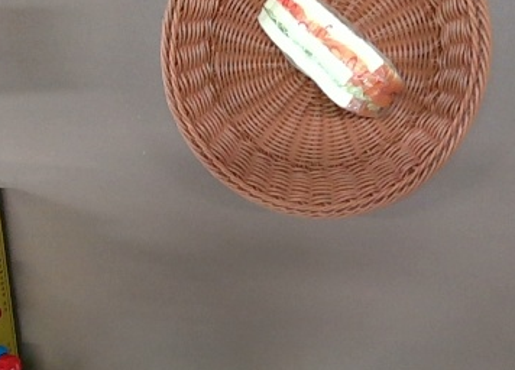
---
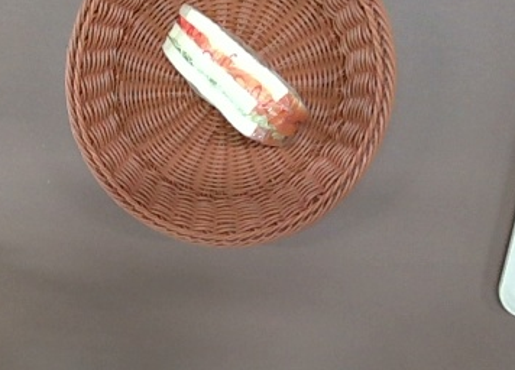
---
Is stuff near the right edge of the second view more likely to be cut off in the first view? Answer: yes
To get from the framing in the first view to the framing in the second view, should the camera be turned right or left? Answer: right
